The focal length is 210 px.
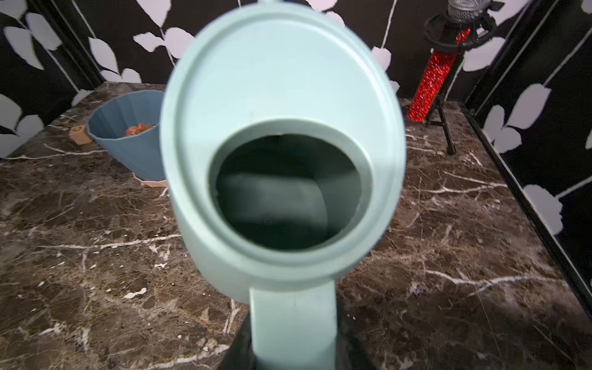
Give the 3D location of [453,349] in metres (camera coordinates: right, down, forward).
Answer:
(0.203, 0.188, 0.262)

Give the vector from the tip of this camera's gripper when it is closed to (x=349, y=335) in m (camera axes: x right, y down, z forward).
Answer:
(0.018, -0.006, -0.027)

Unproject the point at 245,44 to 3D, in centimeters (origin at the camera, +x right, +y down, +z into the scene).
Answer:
(-1.4, -4.0, 6.2)

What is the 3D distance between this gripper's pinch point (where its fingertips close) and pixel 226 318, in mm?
240

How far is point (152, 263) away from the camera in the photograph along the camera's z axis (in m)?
0.33

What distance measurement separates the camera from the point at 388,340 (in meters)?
0.27

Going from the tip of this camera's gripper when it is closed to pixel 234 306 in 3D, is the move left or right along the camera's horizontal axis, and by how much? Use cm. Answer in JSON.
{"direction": "left", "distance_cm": 8.3}

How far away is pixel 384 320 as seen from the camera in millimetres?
281

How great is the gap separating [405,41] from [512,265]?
1.677ft

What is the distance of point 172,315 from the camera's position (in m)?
0.29

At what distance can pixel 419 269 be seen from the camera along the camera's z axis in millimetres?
320

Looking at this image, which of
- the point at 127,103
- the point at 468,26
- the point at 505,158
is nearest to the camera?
the point at 468,26

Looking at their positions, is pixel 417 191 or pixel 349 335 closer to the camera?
pixel 349 335

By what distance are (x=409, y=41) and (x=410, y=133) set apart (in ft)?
0.73

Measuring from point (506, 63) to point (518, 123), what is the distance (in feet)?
0.50

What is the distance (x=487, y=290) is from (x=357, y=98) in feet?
1.28

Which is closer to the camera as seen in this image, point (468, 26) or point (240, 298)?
point (240, 298)

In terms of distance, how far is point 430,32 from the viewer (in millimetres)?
339

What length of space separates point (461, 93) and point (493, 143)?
16.6cm

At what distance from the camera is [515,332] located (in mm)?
271

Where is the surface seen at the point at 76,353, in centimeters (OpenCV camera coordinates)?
(-27.9, 19.6, 26.6)

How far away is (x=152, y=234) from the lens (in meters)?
0.36

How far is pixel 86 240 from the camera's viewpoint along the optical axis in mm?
359

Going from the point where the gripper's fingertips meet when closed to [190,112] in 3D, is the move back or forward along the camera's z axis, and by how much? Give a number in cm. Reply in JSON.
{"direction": "back", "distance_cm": 3.9}

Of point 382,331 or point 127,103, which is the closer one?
point 382,331

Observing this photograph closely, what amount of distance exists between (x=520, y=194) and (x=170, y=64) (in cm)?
96.4

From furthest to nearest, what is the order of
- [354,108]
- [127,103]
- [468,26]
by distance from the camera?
1. [127,103]
2. [468,26]
3. [354,108]
